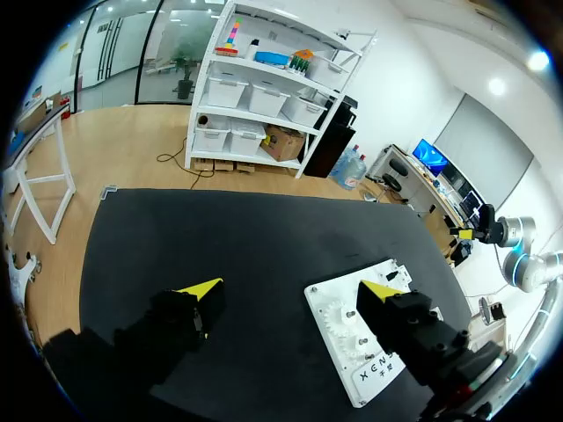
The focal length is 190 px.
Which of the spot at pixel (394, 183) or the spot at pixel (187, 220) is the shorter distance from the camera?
The spot at pixel (187, 220) is nearer.

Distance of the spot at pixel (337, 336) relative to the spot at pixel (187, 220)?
~0.31 meters

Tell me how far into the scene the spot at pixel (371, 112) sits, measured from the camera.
About 1.94 meters from the camera.

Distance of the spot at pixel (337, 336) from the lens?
Around 0.24 meters.

